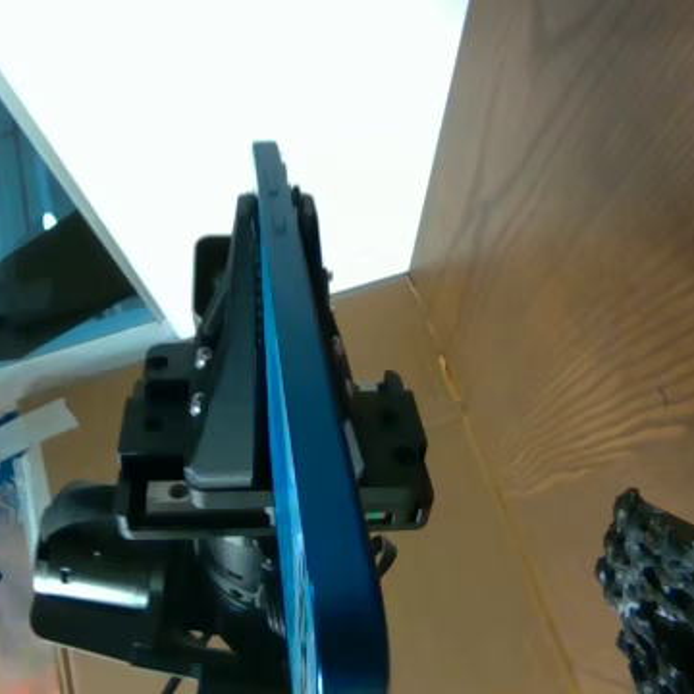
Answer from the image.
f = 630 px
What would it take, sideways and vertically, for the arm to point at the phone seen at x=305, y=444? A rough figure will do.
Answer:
right 0.01 meters, up 0.02 meters
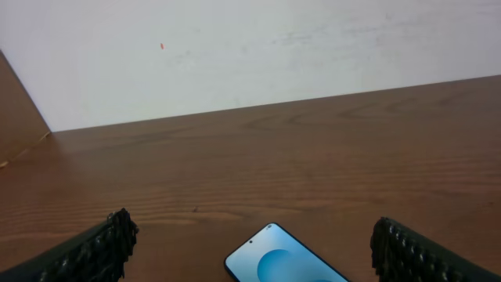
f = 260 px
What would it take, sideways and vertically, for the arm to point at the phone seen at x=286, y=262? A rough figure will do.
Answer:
right 0.03 meters, down 0.15 meters
